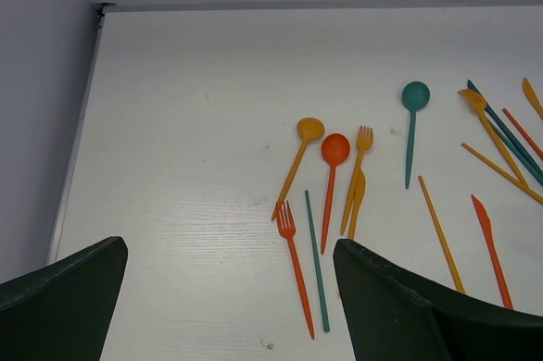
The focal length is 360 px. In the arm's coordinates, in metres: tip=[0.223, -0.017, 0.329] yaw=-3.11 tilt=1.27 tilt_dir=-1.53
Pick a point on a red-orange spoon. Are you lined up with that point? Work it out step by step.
Red-orange spoon: pixel (335, 144)
Going straight down, the gripper lands at: (246, 317)
Offset right in the picture ≈ 0.127 m
Offset up in the picture ≈ 0.232 m
Picture right, in the arm's axes = (cos(yaw), sin(yaw)) = (cos(-3.11), sin(-3.11)) = (-1.000, -0.032)
Picture up, in the arm's axes = (-sin(yaw), cos(yaw)) = (0.032, -1.000)
Move = offset right * picture right + offset up * picture up = 0.127 * (-1.000, -0.032) + 0.232 * (0.032, -1.000) = (-0.120, -0.236) m
Goal = tip + move = (0.223, -0.017) + (-0.120, -0.236) = (0.103, -0.253) m
Distance to move = sqrt((-0.120)^2 + (-0.236)^2) = 0.265 m
Lined up (within 0.02 m)? 0.265 >= 0.02, so no
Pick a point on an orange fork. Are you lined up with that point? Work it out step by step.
Orange fork: pixel (286, 226)
Going straight down, the gripper lands at: (246, 317)
Offset right in the picture ≈ 0.054 m
Offset up in the picture ≈ 0.116 m
Picture right, in the arm's axes = (cos(yaw), sin(yaw)) = (cos(-3.11), sin(-3.11)) = (-1.000, -0.032)
Picture up, in the arm's axes = (-sin(yaw), cos(yaw)) = (0.032, -1.000)
Move = offset right * picture right + offset up * picture up = 0.054 * (-1.000, -0.032) + 0.116 * (0.032, -1.000) = (-0.050, -0.118) m
Goal = tip + move = (0.223, -0.017) + (-0.050, -0.118) = (0.173, -0.135) m
Distance to move = sqrt((-0.050)^2 + (-0.118)^2) = 0.128 m
Lined up (within 0.02 m)? 0.128 >= 0.02, so no
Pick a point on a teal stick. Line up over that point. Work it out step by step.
Teal stick: pixel (311, 223)
Going straight down, the gripper lands at: (246, 317)
Offset right in the picture ≈ 0.088 m
Offset up in the picture ≈ 0.120 m
Picture right, in the arm's axes = (cos(yaw), sin(yaw)) = (cos(-3.11), sin(-3.11)) = (-1.000, -0.032)
Picture up, in the arm's axes = (-sin(yaw), cos(yaw)) = (0.032, -1.000)
Move = offset right * picture right + offset up * picture up = 0.088 * (-1.000, -0.032) + 0.120 * (0.032, -1.000) = (-0.084, -0.123) m
Goal = tip + move = (0.223, -0.017) + (-0.084, -0.123) = (0.139, -0.140) m
Distance to move = sqrt((-0.084)^2 + (-0.123)^2) = 0.149 m
Already lined up (within 0.02 m)? 0.149 >= 0.02, so no
